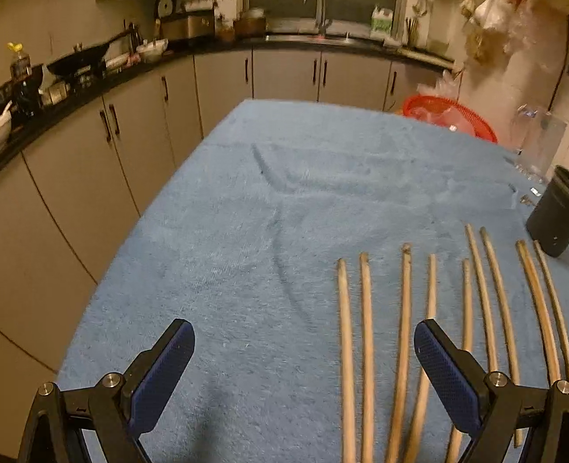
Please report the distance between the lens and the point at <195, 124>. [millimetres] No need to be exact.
Roughly 1495 millimetres.
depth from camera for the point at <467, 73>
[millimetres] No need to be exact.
It's roughly 892 millimetres from the lens.
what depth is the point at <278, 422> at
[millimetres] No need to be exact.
About 129 millimetres.
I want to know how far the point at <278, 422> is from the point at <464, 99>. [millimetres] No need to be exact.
Looks like 1382 millimetres.
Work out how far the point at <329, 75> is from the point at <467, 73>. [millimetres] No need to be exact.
Estimated: 706 millimetres.
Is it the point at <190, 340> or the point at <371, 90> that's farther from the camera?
The point at <371, 90> is more distant.
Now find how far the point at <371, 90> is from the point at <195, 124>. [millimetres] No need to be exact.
1033 millimetres or so.
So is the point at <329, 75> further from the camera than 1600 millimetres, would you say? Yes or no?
no
